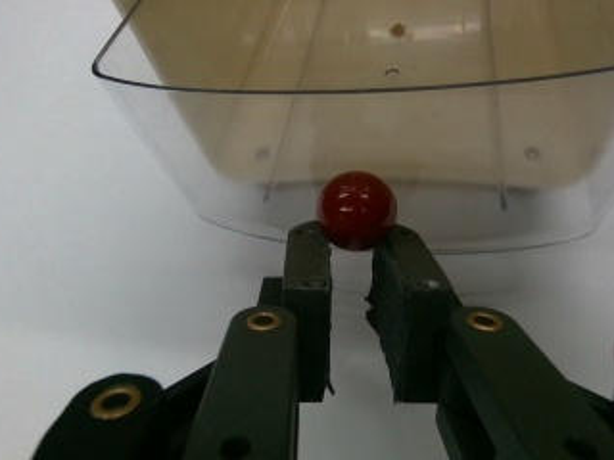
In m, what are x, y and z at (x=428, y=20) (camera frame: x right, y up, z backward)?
(0.064, 0.110, -0.215)

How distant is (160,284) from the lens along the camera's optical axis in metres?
0.162

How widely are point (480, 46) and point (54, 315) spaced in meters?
0.222

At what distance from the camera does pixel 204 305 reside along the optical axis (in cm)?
15.3

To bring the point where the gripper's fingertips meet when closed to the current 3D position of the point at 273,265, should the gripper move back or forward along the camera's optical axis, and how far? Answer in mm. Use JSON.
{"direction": "forward", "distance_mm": 43}

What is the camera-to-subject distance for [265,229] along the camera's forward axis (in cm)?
16.4

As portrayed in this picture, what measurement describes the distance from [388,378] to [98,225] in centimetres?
13.9

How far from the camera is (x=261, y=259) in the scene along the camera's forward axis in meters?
0.158

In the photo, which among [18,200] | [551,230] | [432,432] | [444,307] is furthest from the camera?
[18,200]

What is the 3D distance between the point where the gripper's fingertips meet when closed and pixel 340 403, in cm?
4.8

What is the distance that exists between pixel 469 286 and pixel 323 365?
76mm

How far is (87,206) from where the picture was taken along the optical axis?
0.635 feet

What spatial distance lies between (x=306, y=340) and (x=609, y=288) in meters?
0.107

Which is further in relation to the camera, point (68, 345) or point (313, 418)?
point (68, 345)

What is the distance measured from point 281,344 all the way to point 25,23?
362 mm

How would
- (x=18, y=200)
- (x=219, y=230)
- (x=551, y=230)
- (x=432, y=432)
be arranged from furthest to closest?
(x=18, y=200)
(x=219, y=230)
(x=551, y=230)
(x=432, y=432)

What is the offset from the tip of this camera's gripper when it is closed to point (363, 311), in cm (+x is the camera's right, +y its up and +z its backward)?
(0.7, -2.0, -2.2)

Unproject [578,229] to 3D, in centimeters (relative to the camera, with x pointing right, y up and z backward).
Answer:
(9.2, 0.0, -13.8)

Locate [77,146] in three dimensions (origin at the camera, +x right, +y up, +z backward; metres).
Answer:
(-0.119, 0.044, -0.219)

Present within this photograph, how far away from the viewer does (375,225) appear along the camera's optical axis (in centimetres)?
9.3

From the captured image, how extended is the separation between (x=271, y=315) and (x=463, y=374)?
0.032m

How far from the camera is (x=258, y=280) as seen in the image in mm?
154

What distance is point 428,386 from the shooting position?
7.6 cm

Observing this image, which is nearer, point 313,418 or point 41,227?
point 313,418

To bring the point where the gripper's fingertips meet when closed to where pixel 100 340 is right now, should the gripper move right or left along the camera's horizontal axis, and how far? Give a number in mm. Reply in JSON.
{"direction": "left", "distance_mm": 87}

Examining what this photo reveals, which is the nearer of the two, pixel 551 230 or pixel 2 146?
pixel 551 230

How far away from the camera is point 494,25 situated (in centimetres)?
20.3
